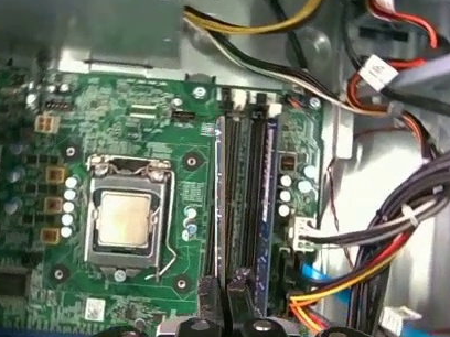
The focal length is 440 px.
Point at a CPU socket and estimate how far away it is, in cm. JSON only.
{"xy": [132, 189], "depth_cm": 26.4}
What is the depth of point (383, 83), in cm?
20.9
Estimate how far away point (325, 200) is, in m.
0.28
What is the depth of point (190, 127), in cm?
27.2
